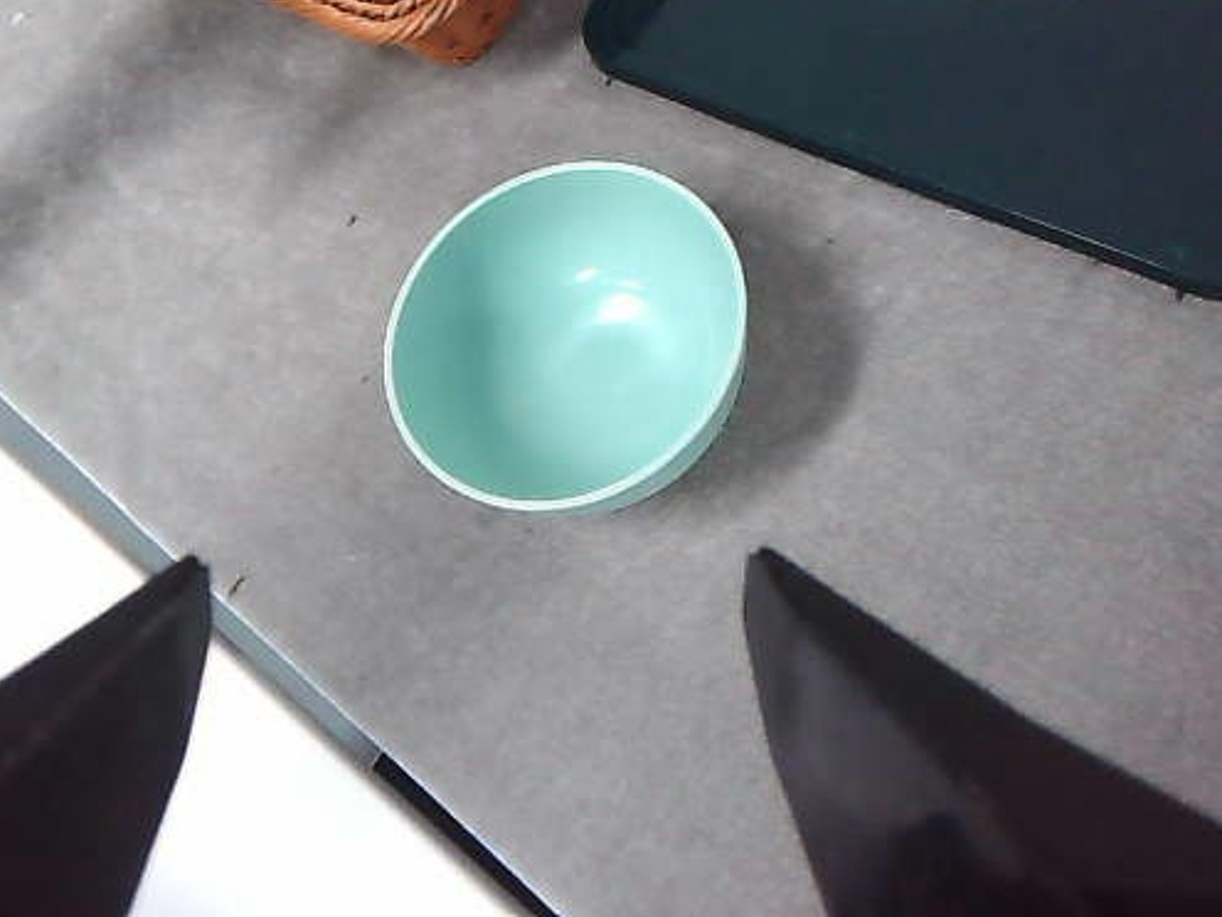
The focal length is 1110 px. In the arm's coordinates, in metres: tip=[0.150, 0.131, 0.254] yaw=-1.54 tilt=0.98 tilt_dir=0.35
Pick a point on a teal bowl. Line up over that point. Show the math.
Teal bowl: pixel (570, 338)
Spot straight below the gripper: (832, 832)
Error right in the image ~ -0.063 m
Error up in the image ~ 0.161 m
Image right, in the arm's axes = (cos(yaw), sin(yaw)) = (cos(-1.54), sin(-1.54)) = (0.031, -1.000)
Image up, in the arm's axes = (-sin(yaw), cos(yaw)) = (1.000, 0.031)
Move = error right * image right + error up * image up = -0.063 * (0.031, -1.000) + 0.161 * (1.000, 0.031) = (0.159, 0.068) m
Goal = tip + move = (0.150, 0.131) + (0.159, 0.068) = (0.309, 0.199) m
Length of the move = sqrt(0.159**2 + 0.068**2) = 0.173 m
Lined up to begin with (within 0.02 m)? 0.173 >= 0.02, so no
